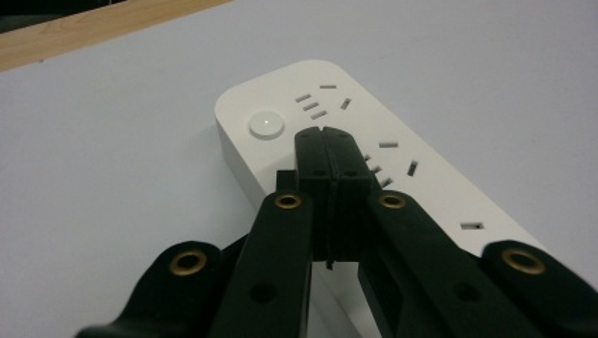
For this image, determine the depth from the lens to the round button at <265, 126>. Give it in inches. approximately 5.1 inches
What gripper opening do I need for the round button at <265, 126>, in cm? approximately 1.4 centimeters
